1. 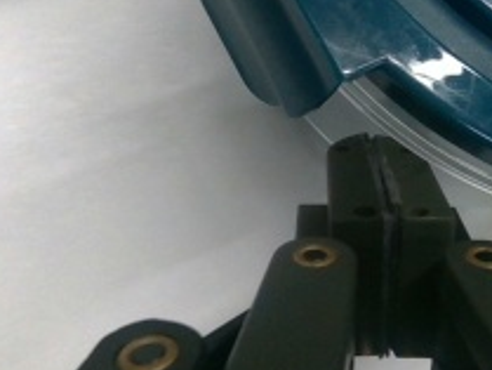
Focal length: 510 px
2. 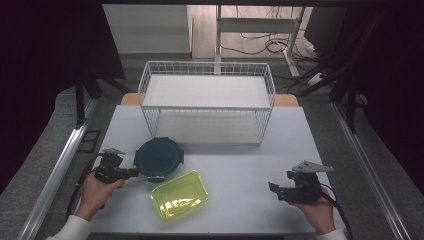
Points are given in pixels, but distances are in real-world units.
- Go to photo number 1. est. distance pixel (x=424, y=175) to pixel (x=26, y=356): 9.4 cm.
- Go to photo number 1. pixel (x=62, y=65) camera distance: 14.0 cm.
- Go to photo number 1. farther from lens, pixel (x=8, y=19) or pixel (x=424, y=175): Pixel (x=8, y=19).
